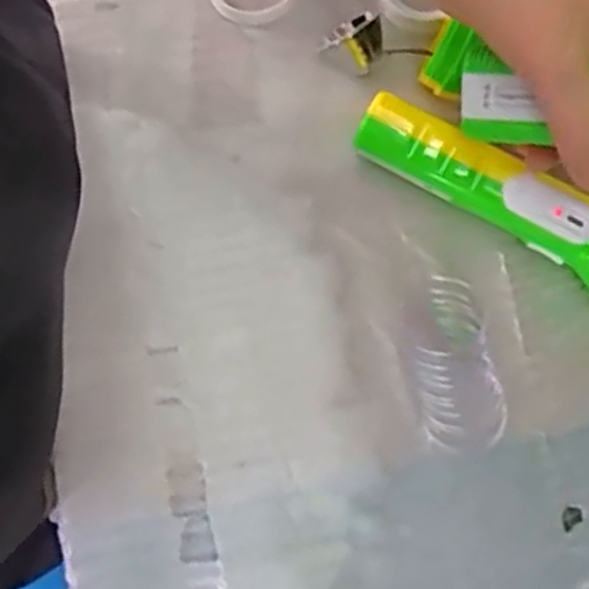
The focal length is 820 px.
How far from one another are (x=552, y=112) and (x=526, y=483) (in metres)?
0.188

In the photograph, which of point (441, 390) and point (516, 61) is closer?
point (516, 61)

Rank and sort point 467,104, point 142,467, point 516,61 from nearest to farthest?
point 516,61, point 467,104, point 142,467

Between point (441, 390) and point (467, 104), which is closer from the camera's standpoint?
point (467, 104)

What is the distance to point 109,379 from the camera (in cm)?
40.7

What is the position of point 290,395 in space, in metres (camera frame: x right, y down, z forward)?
(-0.002, 0.050, 0.412)

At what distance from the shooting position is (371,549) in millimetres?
404

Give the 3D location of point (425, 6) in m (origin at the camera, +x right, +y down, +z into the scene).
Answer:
(0.070, -0.153, 0.428)

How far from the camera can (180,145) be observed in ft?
1.398

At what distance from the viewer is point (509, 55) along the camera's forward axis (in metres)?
0.316

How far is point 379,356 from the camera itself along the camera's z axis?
1.367 feet

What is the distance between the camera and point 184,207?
42.3cm

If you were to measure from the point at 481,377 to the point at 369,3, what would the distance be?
0.683ft

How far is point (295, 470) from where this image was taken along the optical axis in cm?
40.7

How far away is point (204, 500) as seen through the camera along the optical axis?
40.4 centimetres

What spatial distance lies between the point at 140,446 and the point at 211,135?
0.161 m

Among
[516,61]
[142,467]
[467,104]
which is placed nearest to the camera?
[516,61]

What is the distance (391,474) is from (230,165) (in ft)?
0.581

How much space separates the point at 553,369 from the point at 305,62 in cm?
20.7

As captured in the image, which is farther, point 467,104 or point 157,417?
point 157,417

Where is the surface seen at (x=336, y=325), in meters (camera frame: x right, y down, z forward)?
(0.022, 0.016, 0.420)

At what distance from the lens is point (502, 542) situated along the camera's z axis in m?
0.407

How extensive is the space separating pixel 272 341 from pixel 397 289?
7.0 centimetres
